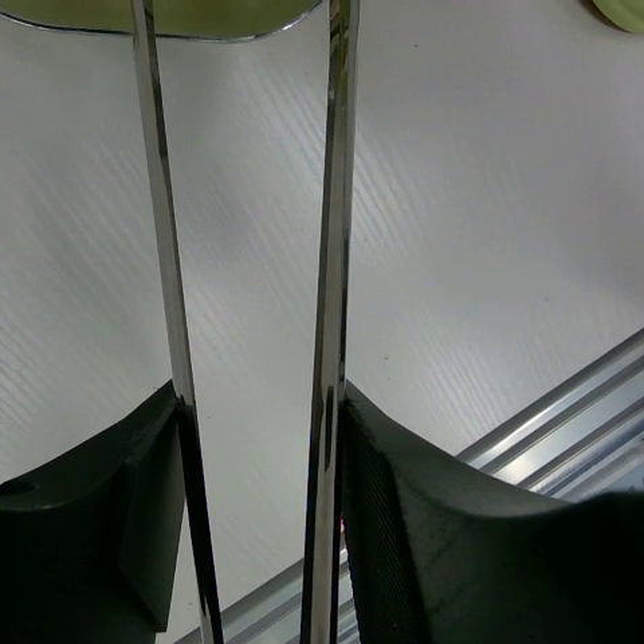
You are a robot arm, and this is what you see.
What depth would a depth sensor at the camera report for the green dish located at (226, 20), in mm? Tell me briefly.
The green dish located at (226, 20) sits about 165 mm away.
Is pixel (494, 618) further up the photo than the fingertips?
No.
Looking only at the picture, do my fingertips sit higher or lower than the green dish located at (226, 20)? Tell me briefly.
The fingertips are lower in the picture.
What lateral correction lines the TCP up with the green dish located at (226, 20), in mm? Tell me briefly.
My estimate is 11 mm to the left.
